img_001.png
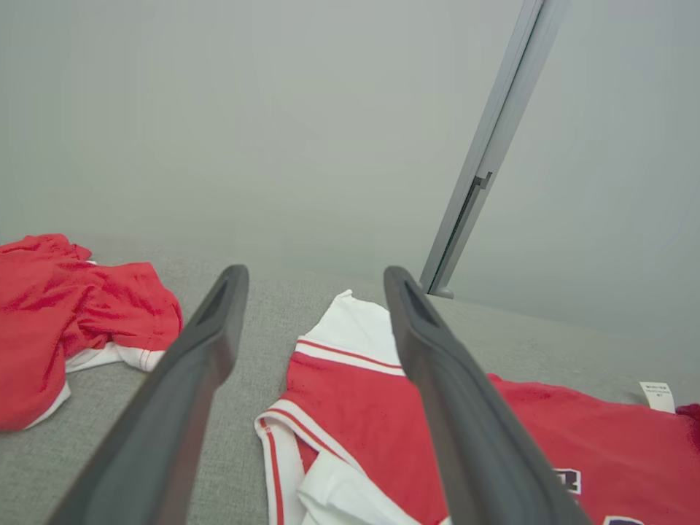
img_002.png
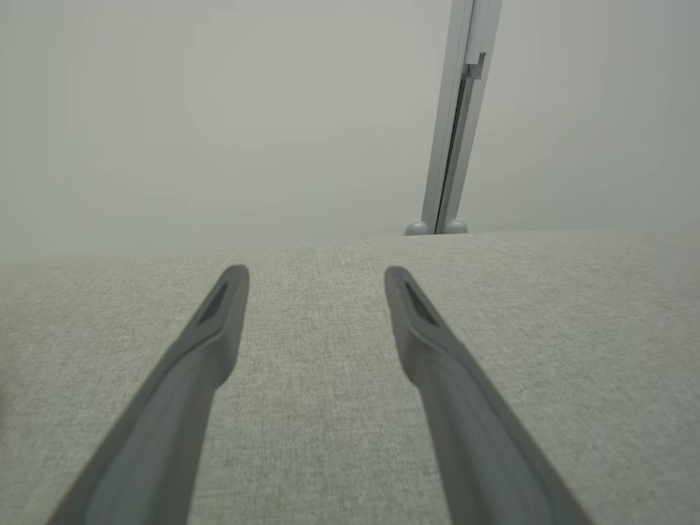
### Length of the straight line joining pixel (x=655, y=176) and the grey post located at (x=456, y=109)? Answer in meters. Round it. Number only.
0.40

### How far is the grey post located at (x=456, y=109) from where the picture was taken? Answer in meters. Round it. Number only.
0.55

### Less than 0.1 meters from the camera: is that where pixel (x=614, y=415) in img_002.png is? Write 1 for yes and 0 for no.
0

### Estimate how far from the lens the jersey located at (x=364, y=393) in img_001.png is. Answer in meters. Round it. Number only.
0.28

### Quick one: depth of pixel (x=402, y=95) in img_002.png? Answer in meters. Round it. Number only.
0.52

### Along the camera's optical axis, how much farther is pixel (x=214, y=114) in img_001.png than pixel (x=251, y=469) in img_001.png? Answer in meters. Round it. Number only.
0.42

